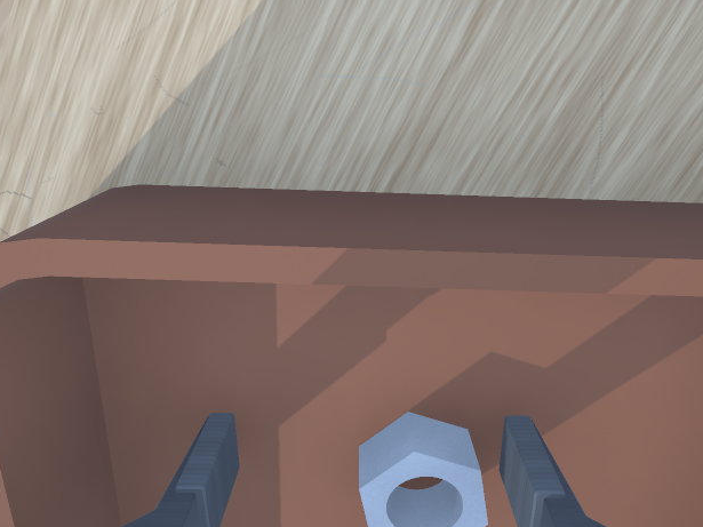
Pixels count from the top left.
Q: What depth does the camera see the nut at [415, 457] at? Give it in inches. Just the number.
A: 5.3
Q: Which lies at the greater depth: the point at [41, 418] or the point at [577, 394]?
A: point at [577, 394]
Q: Camera distance of the point at [678, 205]? Give it in inches. Just the number.
A: 5.0
Q: Say the depth of the point at [142, 212]. Give it in inches. Just the number.
A: 4.2
Q: Find the depth of the point at [391, 318]. Give it in inches. Just the number.
A: 5.5
Q: Of the point at [630, 436] and the point at [552, 130], which lies nearer to the camera?
A: point at [552, 130]
